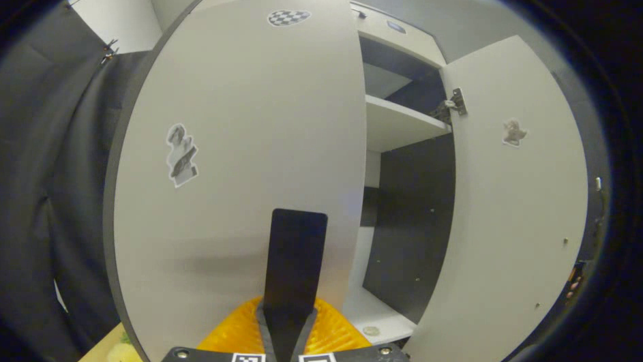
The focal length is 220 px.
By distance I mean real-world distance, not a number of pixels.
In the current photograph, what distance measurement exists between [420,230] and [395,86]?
0.671 feet

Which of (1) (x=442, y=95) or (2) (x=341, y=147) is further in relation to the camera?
(1) (x=442, y=95)

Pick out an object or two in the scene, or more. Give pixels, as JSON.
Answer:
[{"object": "handle", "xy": [294, 256]}]

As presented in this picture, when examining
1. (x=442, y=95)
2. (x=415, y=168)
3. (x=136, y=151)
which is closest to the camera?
(x=136, y=151)

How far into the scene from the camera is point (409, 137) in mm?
220

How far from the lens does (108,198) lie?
78 mm

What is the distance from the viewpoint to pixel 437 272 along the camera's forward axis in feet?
0.576

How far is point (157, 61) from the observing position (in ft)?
0.306

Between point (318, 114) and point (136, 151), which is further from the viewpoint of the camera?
point (318, 114)

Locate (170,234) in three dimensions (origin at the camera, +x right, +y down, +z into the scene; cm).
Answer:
(-8.1, 3.3, 9.3)

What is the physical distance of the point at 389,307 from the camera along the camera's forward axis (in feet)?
0.753

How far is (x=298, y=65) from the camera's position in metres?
0.127

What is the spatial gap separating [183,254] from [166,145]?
0.231 ft

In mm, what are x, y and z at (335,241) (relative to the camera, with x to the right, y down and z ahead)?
(9, 41, 125)

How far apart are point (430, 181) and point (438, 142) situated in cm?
4.5

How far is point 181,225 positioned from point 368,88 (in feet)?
0.919

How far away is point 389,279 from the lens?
0.803ft

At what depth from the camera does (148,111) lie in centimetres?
9.1
